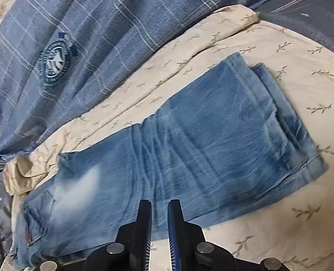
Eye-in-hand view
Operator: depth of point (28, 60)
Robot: 51.0 cm
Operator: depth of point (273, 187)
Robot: 17.1 cm
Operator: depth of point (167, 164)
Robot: 25.4 cm
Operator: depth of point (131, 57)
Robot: 45.6 cm
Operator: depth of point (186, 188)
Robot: 22.4 cm
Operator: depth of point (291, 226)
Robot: 14.6 cm
